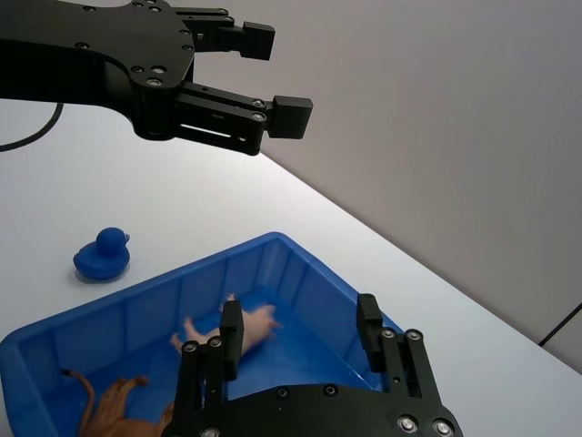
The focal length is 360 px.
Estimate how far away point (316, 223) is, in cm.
53.3
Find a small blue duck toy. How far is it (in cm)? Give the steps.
Location: (103, 255)
Endpoints: (93, 242), (120, 274)
Span in pixels = √((120 − 93)² + (274 − 242)²) = 42 px
True span ≈ 4.1 cm
Depth = focal length × true span / span in pixels = 360 × 4.1 / 42 = 35.1 cm
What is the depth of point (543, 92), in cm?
37.8
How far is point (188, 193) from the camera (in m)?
0.519
